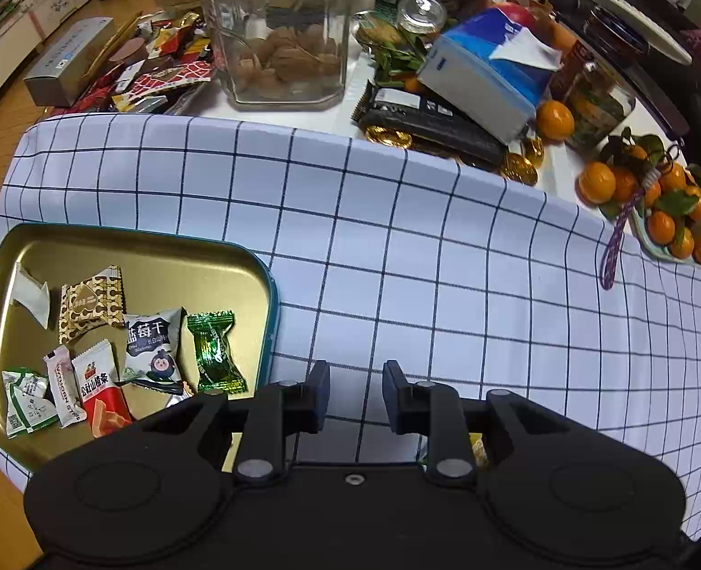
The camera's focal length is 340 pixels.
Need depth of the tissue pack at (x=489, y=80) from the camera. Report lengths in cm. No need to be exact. 22 centimetres
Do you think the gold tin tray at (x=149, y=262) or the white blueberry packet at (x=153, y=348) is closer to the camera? the white blueberry packet
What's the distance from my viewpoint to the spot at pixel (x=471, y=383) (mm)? 226 millimetres
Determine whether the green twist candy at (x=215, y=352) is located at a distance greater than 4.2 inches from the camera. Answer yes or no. yes
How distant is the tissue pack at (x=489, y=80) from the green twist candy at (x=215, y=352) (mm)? 292 millimetres
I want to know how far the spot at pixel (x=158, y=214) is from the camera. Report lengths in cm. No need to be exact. 24 centimetres
